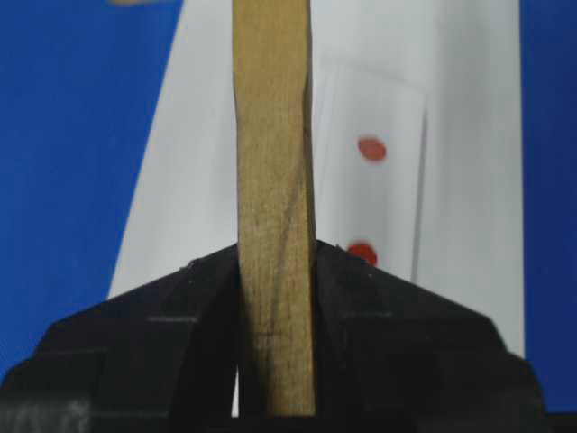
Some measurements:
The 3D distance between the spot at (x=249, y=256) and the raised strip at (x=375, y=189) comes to 0.19 metres.
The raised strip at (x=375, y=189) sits 0.31 metres from the camera.
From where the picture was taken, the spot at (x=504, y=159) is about 0.37 metres away.
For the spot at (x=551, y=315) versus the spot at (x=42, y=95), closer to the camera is the spot at (x=42, y=95).
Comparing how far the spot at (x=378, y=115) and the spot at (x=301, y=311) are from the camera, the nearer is the spot at (x=301, y=311).
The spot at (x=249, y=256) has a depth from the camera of 0.13 metres.
